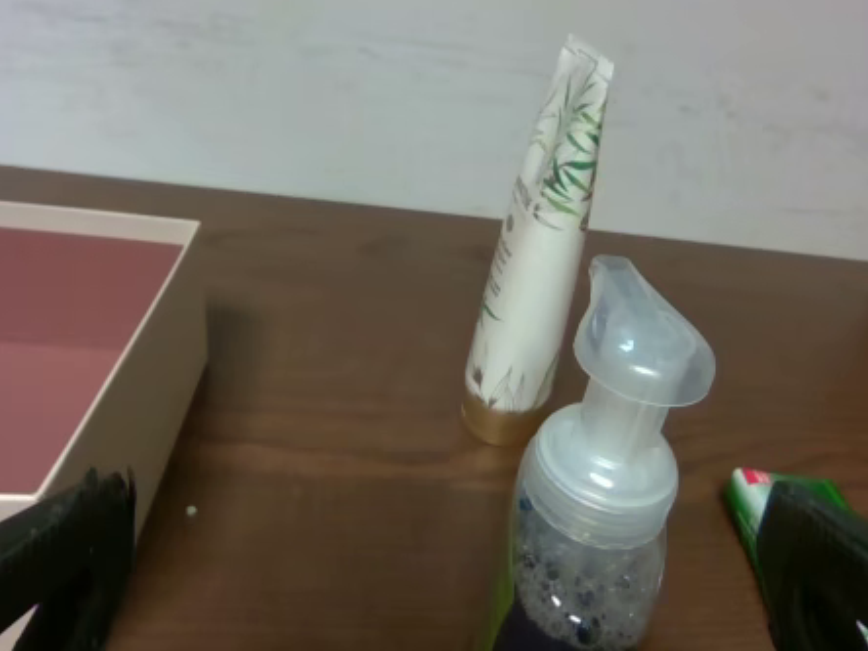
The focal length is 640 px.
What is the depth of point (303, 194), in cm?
60.8
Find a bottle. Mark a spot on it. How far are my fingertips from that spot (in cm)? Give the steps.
Where the fingertips would meet: pixel (442, 529), depth ≈ 9.5 cm
Bottle: pixel (595, 485), depth ≈ 16.6 cm
Forward = object depth - fingertip depth = 16.6 - 9.5 = 7.1 cm
Right of the fingertips ≈ 4.0 cm
Down from the fingertips ≈ 1.5 cm
Distance = sqrt(forward^2 + right^2 + down^2) = sqrt(7.1^2 + 4.0^2 + 1.5^2) = 8.3 cm
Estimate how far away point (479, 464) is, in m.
0.340
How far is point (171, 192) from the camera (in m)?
0.577
